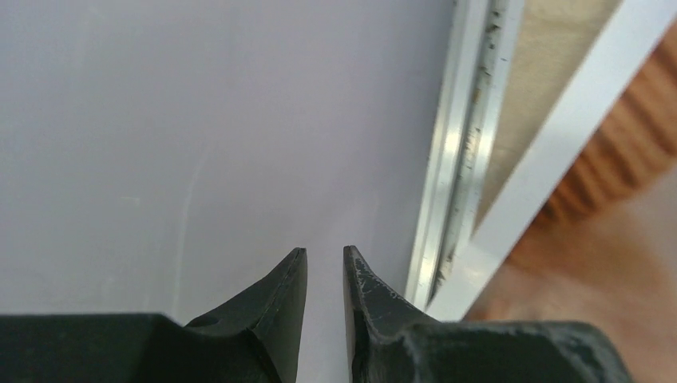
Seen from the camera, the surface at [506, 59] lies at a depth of fifteen centimetres.
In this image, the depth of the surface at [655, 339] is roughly twelve centimetres.
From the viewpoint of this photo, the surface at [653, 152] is twelve centimetres away.
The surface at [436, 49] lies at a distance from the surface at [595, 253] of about twelve centimetres.
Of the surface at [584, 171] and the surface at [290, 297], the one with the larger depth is the surface at [584, 171].
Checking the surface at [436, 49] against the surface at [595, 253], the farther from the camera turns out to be the surface at [436, 49].
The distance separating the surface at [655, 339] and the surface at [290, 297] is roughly thirteen centimetres.
